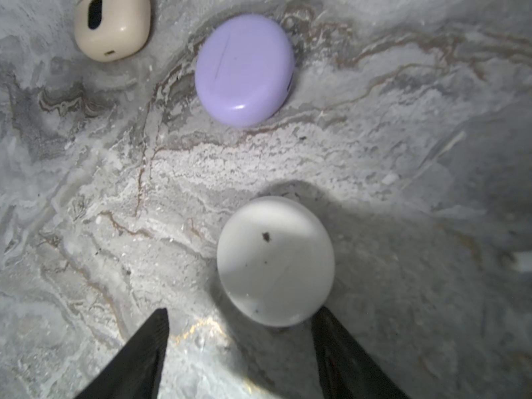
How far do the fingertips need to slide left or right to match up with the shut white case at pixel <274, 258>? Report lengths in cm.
right: 1.5 centimeters

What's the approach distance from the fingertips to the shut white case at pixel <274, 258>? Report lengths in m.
0.006 meters

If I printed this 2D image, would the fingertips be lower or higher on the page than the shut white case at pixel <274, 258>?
lower

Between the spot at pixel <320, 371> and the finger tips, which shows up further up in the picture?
the finger tips

